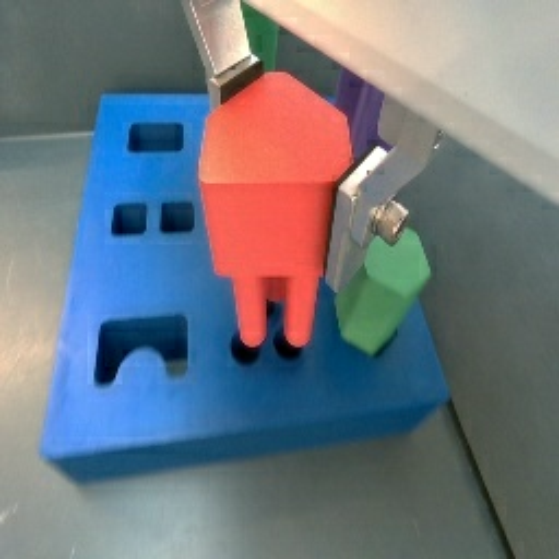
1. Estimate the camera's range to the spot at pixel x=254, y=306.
Approx. 16 cm.
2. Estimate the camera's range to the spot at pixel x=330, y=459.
Approx. 23 cm.
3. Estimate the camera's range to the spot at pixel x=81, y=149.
Approx. 33 cm.
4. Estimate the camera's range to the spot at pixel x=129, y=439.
Approx. 18 cm.
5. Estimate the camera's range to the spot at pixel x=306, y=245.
Approx. 13 cm.
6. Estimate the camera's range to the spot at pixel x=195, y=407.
Approx. 19 cm.
